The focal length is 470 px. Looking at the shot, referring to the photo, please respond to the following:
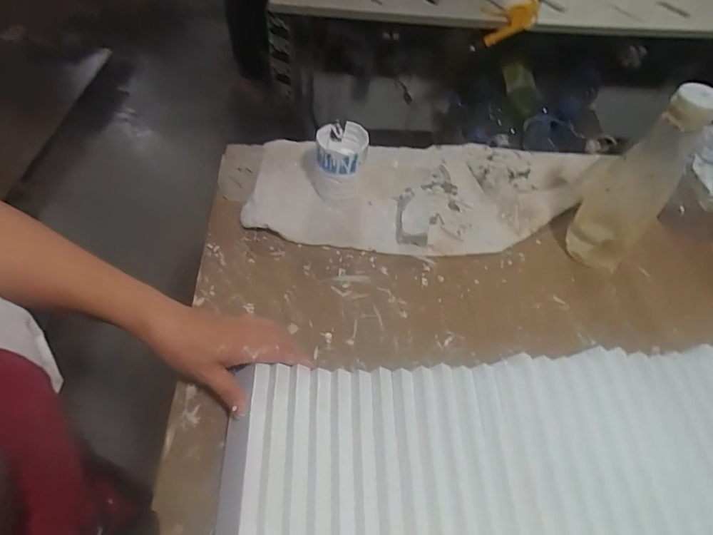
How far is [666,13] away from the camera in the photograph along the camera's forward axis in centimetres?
113.7

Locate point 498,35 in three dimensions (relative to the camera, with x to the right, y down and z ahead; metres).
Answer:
(0.332, -0.541, 1.095)

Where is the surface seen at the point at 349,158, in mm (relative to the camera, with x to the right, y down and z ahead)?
(-9, -134, 578)

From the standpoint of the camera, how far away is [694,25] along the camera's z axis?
110.5cm

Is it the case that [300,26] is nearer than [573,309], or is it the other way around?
[573,309]

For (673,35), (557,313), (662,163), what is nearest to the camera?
(662,163)

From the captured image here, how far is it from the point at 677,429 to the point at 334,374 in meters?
0.328

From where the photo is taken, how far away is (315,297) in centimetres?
53.9

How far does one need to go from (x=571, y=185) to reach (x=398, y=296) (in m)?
0.323

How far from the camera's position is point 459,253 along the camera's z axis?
0.596 m

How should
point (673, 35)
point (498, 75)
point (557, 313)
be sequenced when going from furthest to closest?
point (498, 75), point (673, 35), point (557, 313)

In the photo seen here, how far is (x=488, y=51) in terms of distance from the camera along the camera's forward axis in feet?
4.638

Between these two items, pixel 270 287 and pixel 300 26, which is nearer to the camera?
pixel 270 287

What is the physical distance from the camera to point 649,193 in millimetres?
510

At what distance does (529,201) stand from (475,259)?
0.144 m

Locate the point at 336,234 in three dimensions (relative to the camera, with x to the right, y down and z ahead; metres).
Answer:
(-0.025, -0.042, 0.595)

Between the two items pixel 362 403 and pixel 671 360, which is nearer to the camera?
pixel 362 403

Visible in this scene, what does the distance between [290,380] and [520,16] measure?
1.016 m

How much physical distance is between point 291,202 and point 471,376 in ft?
1.055

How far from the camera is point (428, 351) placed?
509 mm

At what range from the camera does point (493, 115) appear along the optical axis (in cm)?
140.3

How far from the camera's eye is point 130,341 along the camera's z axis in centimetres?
102.3

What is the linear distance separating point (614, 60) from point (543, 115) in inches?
8.31
